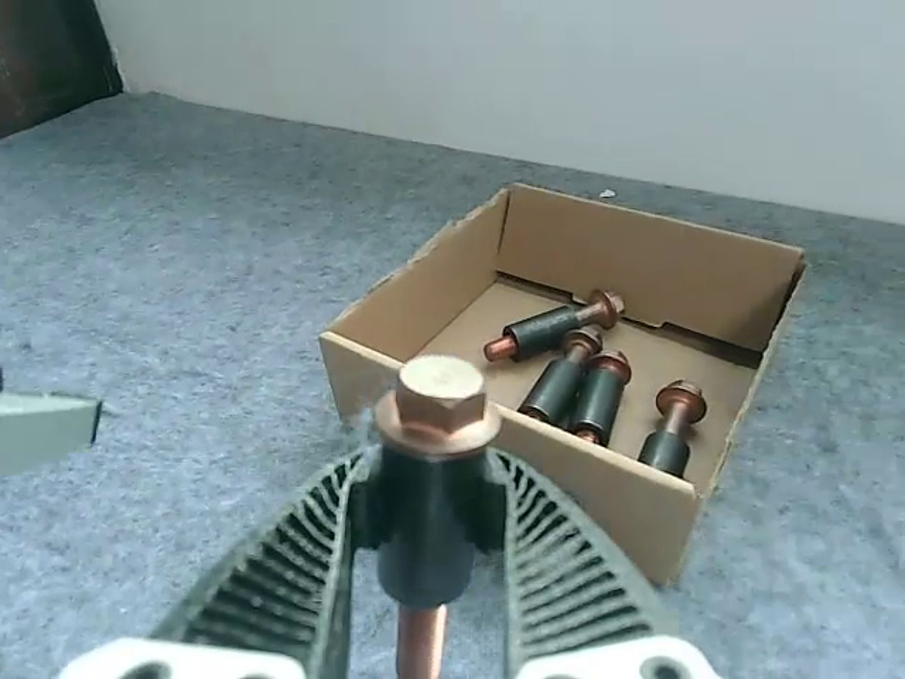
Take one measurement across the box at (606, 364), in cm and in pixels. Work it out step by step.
Actual span ~ 16.4 cm
Opposite edges: (392, 273), (739, 421)
Span in pixels = sqrt((739 - 392)**2 + (421 - 273)**2) = 377 px
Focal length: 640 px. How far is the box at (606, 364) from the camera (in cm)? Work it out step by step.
Depth = focal length * actual span / span in pixels = 640 * 16.4 / 377 = 27.8 cm
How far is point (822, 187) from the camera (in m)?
0.406
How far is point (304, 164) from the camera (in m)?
0.512
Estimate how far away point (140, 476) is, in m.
0.270
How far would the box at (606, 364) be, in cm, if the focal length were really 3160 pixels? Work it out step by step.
Depth = focal length * actual span / span in pixels = 3160 * 16.4 / 377 = 137.5 cm
